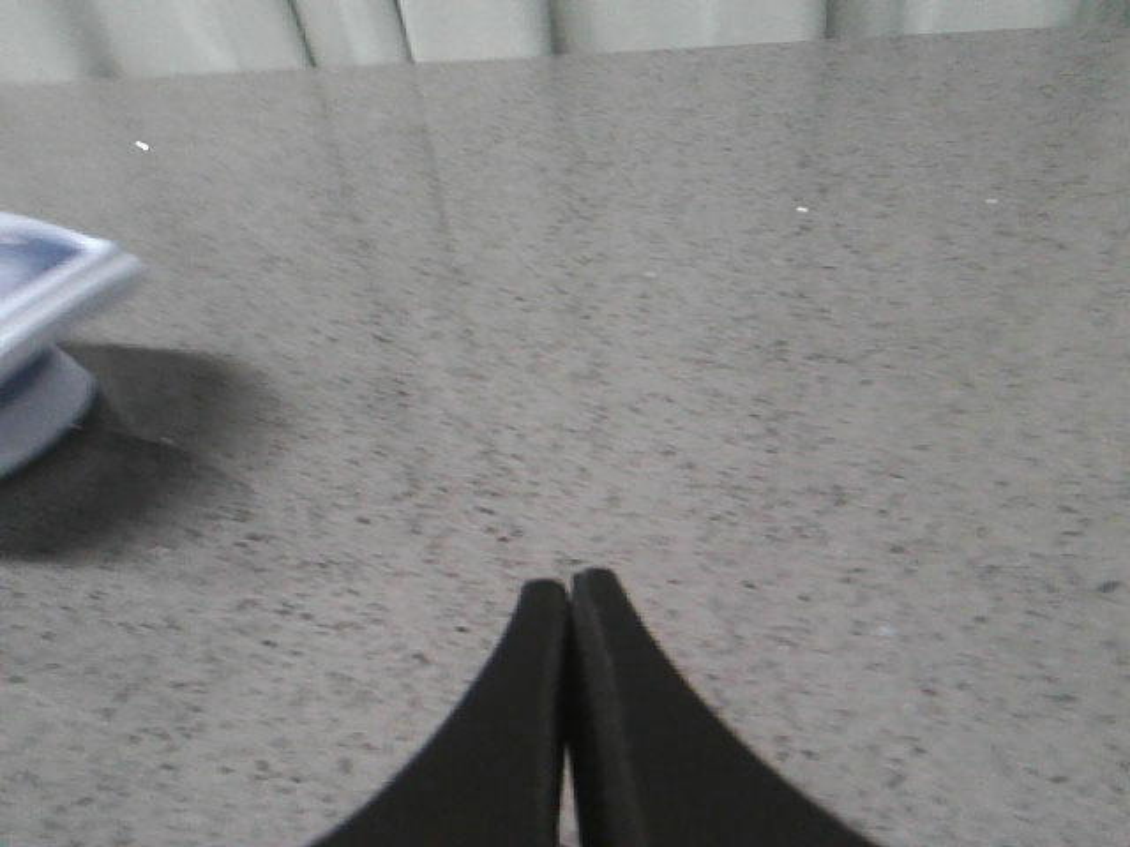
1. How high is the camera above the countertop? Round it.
It's 18 centimetres up.
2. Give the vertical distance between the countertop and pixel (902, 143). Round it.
Its height is 0 centimetres.
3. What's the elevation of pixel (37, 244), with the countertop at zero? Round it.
Its height is 7 centimetres.
